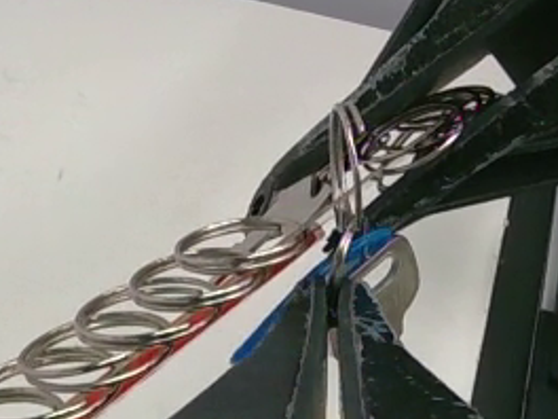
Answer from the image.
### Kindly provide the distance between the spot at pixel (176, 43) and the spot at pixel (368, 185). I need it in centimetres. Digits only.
63

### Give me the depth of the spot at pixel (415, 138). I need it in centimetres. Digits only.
17

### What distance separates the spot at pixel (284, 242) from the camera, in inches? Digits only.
7

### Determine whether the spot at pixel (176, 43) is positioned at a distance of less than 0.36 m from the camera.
No

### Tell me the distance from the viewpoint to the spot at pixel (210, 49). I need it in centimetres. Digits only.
77

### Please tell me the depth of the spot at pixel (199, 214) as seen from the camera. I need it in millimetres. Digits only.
636

